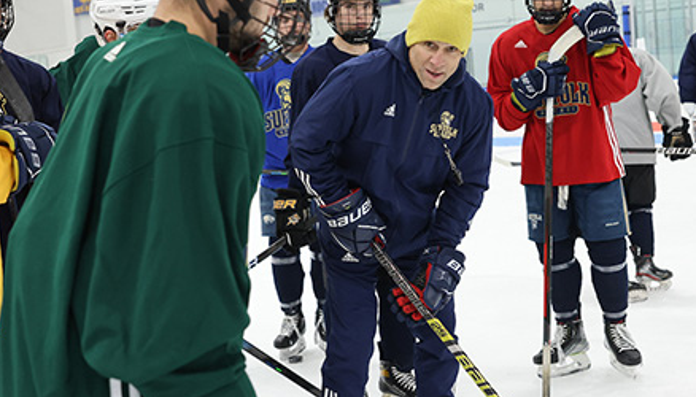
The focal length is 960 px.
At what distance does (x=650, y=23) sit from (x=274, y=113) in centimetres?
670

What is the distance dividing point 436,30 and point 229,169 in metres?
1.59

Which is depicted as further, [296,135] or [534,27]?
[534,27]

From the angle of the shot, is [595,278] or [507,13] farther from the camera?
[507,13]

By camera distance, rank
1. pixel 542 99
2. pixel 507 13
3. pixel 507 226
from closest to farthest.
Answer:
pixel 542 99 < pixel 507 226 < pixel 507 13

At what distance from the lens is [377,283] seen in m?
2.64

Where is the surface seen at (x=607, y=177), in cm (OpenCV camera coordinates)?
(89, -7, 328)

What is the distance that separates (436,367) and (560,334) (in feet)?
3.30

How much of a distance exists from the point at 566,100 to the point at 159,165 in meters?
2.61

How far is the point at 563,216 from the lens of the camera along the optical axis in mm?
3397

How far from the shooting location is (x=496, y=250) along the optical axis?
5.70 meters

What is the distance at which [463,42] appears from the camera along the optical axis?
246 cm

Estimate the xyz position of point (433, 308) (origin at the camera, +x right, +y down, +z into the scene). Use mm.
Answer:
(222, 288, 2500)

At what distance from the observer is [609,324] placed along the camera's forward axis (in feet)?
11.0

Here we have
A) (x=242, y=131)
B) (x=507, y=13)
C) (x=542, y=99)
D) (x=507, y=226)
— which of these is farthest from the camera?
(x=507, y=13)

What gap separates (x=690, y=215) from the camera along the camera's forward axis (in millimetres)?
6254

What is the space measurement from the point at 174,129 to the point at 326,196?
1642 mm

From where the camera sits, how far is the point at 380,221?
2.52 m

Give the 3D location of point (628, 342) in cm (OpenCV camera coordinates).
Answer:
(97, 50, 332)

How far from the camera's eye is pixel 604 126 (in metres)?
3.32

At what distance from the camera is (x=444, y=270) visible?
2.51 m

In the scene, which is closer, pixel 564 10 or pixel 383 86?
pixel 383 86

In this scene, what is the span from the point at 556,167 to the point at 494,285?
162 centimetres
